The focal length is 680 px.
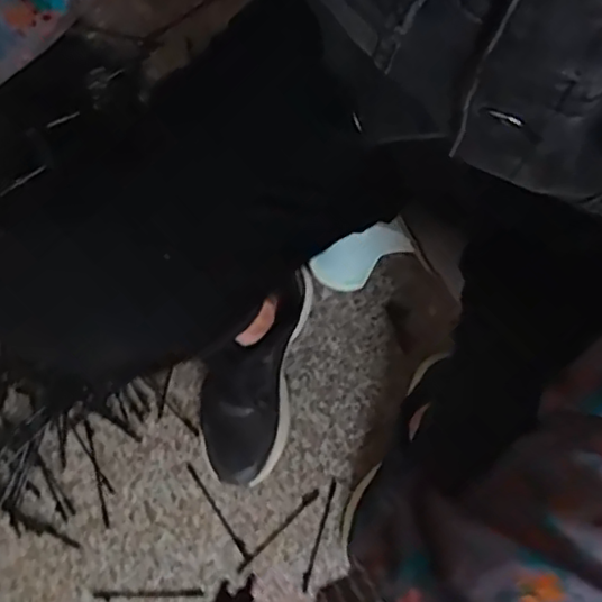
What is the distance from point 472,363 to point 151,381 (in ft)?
1.327

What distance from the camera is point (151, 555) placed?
0.722 meters

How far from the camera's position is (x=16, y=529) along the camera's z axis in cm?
72.5

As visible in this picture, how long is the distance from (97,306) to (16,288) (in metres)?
0.088

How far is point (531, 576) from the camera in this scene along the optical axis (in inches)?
9.60

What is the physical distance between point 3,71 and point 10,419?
494 mm

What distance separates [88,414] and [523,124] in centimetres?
62.2

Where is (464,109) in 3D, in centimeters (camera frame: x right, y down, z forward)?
(6.2, -7.2, 25.6)

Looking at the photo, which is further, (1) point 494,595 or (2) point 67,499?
(2) point 67,499

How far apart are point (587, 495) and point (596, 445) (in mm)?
22

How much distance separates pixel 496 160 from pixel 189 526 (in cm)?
57.0

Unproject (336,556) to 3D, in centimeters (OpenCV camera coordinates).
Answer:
(3.7, 27.0, 71.6)

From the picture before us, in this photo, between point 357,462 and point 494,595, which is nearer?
point 494,595

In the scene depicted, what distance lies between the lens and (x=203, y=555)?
2.363 feet

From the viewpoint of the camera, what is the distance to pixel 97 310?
30.57 inches

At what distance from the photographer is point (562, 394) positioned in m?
0.299

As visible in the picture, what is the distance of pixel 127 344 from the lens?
77.3 centimetres

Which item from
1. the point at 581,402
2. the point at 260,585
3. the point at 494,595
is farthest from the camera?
the point at 260,585

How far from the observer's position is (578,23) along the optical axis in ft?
0.654

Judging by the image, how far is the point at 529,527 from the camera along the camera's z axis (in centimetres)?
25.4

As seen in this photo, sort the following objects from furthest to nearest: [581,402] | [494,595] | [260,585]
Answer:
[260,585] → [581,402] → [494,595]

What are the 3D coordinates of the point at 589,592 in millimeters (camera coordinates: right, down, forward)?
(102, 103, 239)
